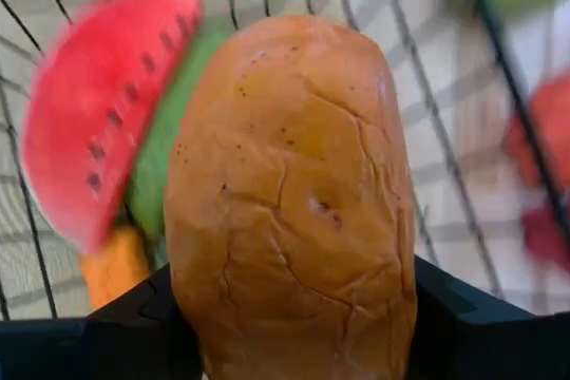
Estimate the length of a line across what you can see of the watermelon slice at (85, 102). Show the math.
Physical span ≈ 6.4 cm
Edges: (33, 80), (147, 128)
Span in pixels = √((147 − 33)² + (128 − 80)²) = 124 px
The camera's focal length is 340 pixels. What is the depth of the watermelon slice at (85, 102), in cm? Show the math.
Distance = focal length × physical span ÷ span in pixels = 340 × 6.4 ÷ 124 = 17.5 cm
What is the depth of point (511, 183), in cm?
25.6
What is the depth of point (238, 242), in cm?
6.2
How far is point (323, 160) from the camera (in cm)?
6.2
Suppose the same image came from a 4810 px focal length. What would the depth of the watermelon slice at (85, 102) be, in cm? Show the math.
Distance = focal length × physical span ÷ span in pixels = 4810 × 6.4 ÷ 124 = 248.3 cm
